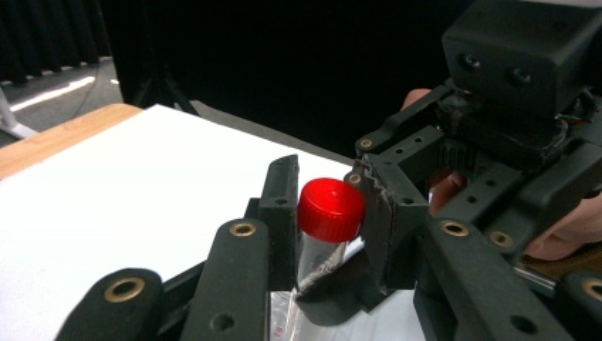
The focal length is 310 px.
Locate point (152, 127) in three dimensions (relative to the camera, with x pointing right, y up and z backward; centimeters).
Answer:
(-22.9, 6.8, -47.4)

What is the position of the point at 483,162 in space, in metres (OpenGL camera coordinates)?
(0.080, 0.004, -0.134)

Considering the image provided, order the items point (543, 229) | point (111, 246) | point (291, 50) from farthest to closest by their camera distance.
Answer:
point (291, 50) → point (111, 246) → point (543, 229)

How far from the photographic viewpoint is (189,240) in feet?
1.028

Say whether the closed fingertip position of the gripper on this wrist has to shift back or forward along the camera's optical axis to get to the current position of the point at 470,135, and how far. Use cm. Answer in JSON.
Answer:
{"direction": "forward", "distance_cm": 2.4}

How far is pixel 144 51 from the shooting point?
130.7 centimetres

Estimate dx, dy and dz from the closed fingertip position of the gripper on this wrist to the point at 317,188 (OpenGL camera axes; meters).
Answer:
(-0.005, 0.002, 0.025)

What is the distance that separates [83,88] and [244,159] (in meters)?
1.951

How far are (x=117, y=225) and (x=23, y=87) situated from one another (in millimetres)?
2106

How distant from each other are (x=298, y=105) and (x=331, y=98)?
13.4 centimetres

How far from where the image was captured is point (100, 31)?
2.123 meters

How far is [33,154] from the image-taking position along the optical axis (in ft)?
1.378

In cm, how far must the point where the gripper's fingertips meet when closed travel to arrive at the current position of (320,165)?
33.1

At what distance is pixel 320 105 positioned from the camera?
1.009 metres

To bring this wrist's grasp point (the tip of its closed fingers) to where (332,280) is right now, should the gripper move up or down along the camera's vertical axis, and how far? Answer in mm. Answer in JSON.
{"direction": "down", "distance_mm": 31}

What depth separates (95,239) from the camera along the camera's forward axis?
30.1cm

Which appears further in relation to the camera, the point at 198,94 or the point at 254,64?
the point at 198,94

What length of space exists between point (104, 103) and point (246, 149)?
1.711 meters

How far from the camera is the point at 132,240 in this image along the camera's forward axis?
30.5 cm

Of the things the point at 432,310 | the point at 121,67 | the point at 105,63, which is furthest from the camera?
the point at 105,63

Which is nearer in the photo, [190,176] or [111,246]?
[111,246]

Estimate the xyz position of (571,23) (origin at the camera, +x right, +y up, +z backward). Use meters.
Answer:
(0.090, 0.049, -0.103)

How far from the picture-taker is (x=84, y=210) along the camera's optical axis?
1.074 ft

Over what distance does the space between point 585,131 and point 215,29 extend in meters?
1.184

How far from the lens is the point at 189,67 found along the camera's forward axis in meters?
1.298

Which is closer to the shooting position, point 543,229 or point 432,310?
point 432,310

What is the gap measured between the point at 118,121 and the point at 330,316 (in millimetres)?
531
